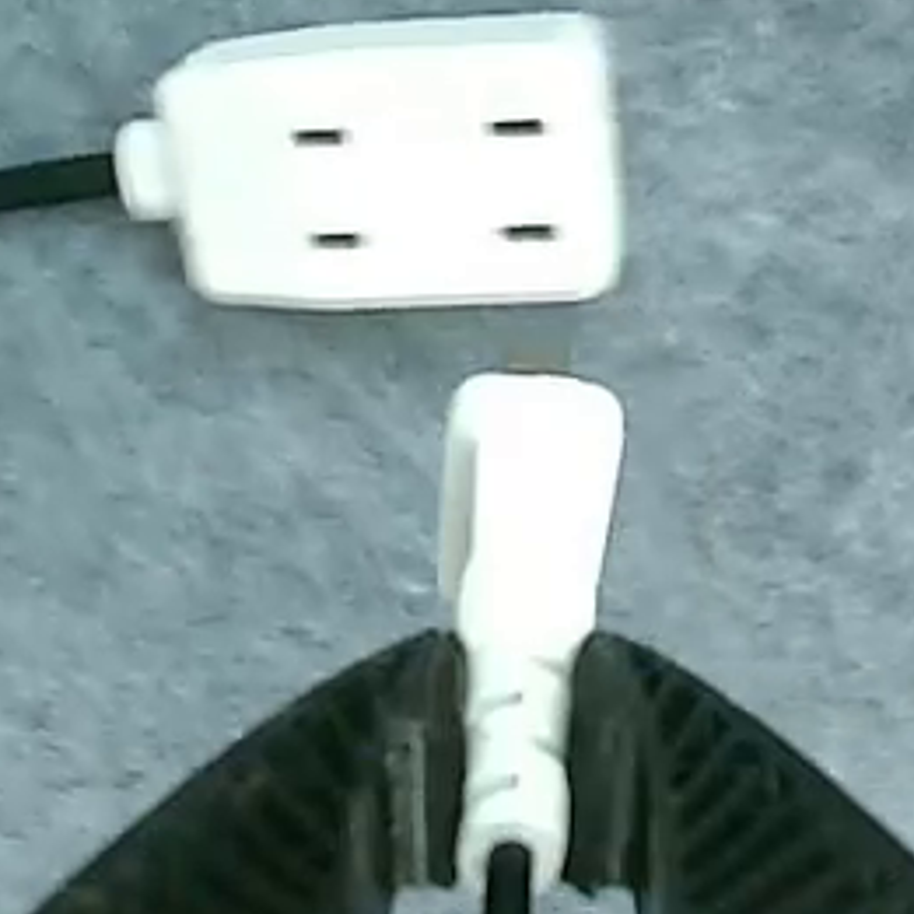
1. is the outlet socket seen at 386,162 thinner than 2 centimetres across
No.
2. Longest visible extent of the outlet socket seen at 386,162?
~6.3 centimetres.
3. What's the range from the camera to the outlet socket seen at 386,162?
~19.1 centimetres.
